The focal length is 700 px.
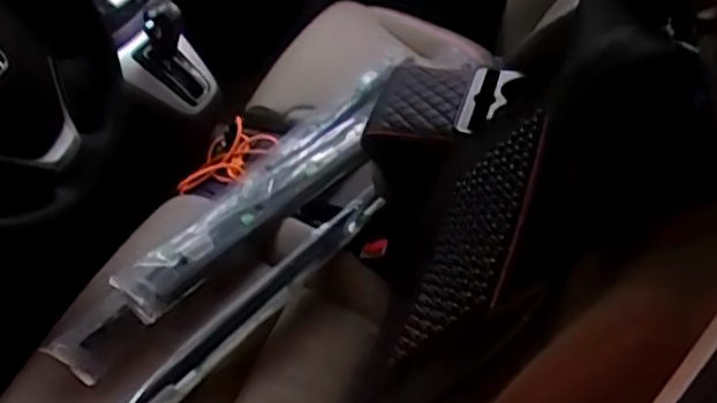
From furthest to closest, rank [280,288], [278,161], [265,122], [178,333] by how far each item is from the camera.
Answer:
[265,122] > [278,161] > [280,288] > [178,333]

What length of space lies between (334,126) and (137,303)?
0.484 m

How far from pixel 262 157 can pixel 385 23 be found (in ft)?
1.633

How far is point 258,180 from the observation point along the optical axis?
1.107 meters

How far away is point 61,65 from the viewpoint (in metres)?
0.813

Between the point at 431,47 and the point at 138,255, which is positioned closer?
the point at 138,255

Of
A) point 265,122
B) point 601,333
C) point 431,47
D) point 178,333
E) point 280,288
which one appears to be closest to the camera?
point 601,333

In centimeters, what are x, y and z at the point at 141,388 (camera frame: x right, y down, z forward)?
(-25.7, 22.2, 83.2)

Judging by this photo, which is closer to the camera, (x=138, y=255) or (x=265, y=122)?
(x=138, y=255)

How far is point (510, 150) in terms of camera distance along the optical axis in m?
0.714

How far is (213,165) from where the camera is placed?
45.30 inches

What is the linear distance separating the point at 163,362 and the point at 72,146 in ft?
0.907

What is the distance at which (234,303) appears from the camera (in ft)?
3.139

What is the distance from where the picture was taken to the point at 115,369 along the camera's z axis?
0.845m

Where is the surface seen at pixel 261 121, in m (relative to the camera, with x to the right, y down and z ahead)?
(-0.178, -0.146, 1.285)

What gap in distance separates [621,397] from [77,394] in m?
0.662

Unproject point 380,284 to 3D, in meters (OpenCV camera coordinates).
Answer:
(0.033, 0.123, 1.031)

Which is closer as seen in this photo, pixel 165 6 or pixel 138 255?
pixel 138 255

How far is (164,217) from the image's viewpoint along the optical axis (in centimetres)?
101.8

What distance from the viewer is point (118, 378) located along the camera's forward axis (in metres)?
0.837

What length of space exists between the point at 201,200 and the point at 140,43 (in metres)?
0.258

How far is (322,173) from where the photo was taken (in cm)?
114.2

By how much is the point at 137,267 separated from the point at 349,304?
30.0cm
